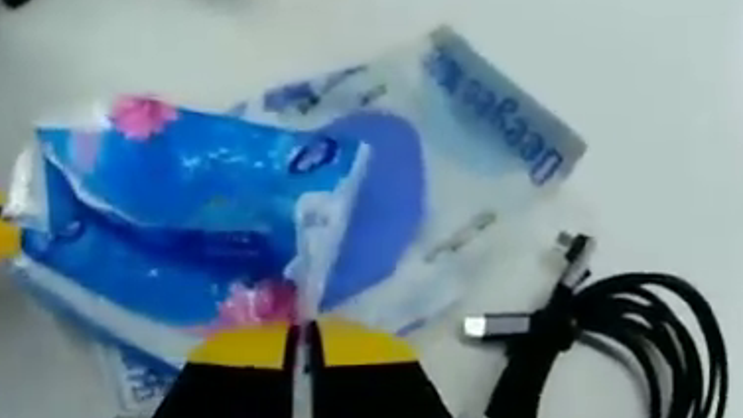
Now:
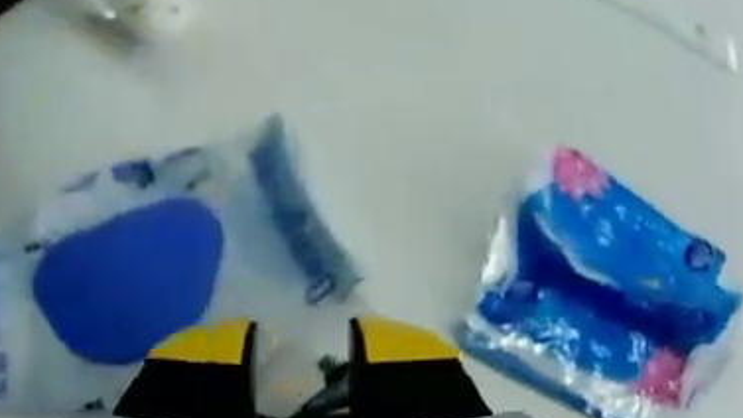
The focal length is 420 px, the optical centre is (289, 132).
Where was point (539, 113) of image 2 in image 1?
[638, 27]
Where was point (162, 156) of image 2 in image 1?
[322, 78]
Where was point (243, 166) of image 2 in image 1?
[421, 76]
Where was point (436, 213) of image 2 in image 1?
[595, 107]
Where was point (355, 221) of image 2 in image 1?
hidden
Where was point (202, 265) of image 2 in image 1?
[411, 173]
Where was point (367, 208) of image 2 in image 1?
hidden
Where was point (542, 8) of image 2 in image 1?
out of view
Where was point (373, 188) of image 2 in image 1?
[538, 89]
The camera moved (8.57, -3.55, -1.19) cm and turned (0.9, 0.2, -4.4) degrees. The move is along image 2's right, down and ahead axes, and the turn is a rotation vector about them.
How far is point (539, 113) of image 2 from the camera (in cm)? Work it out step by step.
In image 1: (638, 27)
Lens distortion: too large to triangulate
Estimated depth ~ 20.4 cm
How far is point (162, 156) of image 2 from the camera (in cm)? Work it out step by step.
In image 1: (322, 78)
Lens distortion: small
With the camera's turn undone = (322, 78) rotated by (-0.9, -0.2, 4.4) degrees = (324, 87)
Disparity in x = 324 - 162 = 162 px
Pixels from centre = 324 - 289 = 35 px
Depth = (focal length * move right - pixels from centre * move ahead) / disparity = (420 * 8.57 - 35 * (-1.19)) / 162 = (3599.4 - (-41.65)) / 162 = 3641.05 / 162 = 22.5 cm
